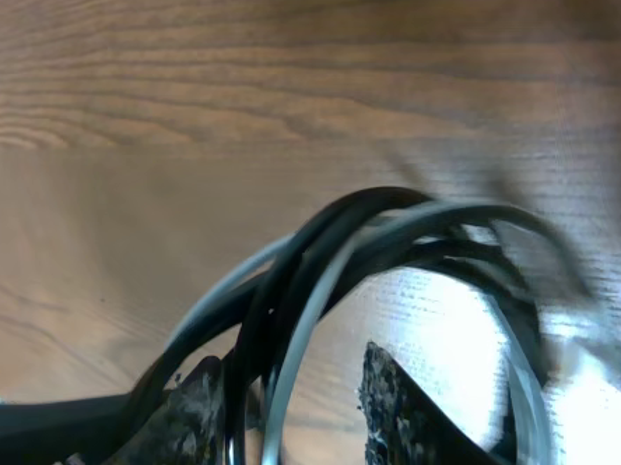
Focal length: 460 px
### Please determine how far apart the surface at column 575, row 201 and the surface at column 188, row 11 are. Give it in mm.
228 mm

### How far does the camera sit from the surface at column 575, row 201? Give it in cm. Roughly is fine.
18 cm

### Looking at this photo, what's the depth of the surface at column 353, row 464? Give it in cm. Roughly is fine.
30 cm

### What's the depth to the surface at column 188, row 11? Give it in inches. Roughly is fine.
10 in

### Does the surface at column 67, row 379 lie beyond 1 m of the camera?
no

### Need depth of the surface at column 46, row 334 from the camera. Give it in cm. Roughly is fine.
55 cm

